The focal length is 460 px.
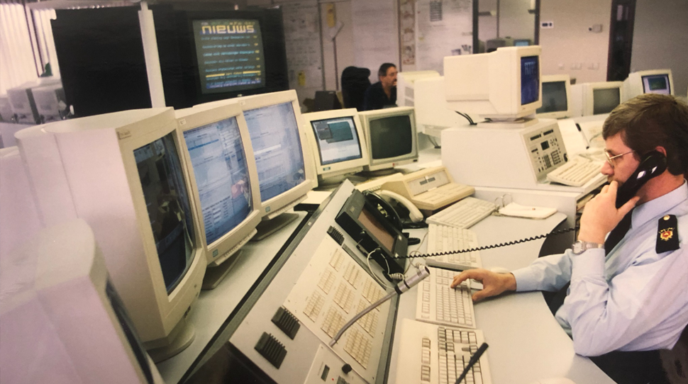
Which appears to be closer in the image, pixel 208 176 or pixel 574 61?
pixel 208 176

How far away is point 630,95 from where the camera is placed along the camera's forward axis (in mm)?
4340

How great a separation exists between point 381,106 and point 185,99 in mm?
2039

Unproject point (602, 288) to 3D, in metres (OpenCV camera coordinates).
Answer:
(0.64, 0.24, 1.13)

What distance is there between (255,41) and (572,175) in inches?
104

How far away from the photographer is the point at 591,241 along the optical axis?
4.03 ft

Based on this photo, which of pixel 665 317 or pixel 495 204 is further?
pixel 495 204

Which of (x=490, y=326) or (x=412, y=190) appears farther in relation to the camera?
(x=412, y=190)

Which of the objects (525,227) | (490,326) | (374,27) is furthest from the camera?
(374,27)

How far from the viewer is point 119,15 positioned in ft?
7.47

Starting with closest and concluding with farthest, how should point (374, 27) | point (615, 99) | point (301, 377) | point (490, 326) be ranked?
point (301, 377) → point (490, 326) → point (615, 99) → point (374, 27)

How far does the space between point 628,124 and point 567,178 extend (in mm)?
959

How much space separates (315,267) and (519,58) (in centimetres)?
165

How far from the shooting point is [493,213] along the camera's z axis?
7.04 ft

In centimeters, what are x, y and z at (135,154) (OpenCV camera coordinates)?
(-38, -7, 83)

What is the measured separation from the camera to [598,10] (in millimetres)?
5500

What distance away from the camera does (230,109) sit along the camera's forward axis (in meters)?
1.35

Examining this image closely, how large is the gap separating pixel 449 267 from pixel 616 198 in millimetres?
556

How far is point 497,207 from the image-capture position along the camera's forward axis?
7.21 ft

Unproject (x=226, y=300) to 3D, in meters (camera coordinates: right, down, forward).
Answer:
(-0.30, 0.28, 1.16)

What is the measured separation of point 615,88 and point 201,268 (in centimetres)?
447

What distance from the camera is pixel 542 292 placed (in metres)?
1.46

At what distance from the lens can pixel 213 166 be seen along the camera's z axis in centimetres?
125
